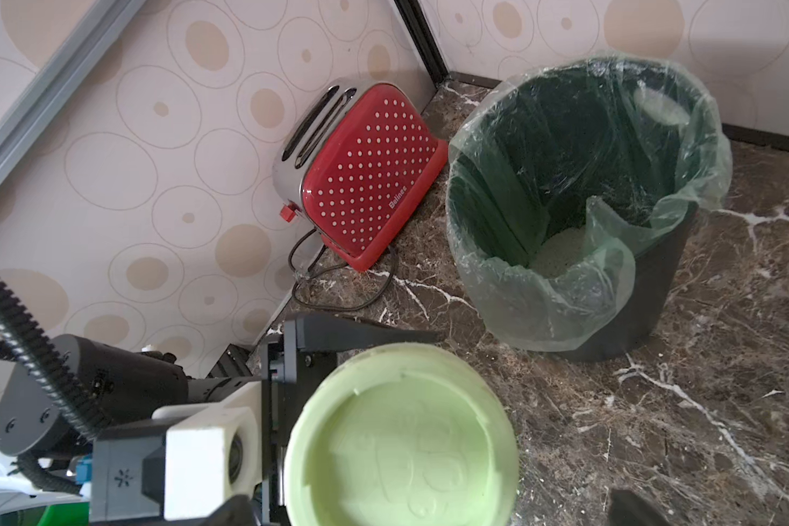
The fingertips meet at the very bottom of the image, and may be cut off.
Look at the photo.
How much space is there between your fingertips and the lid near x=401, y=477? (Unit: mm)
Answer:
roughly 30 mm
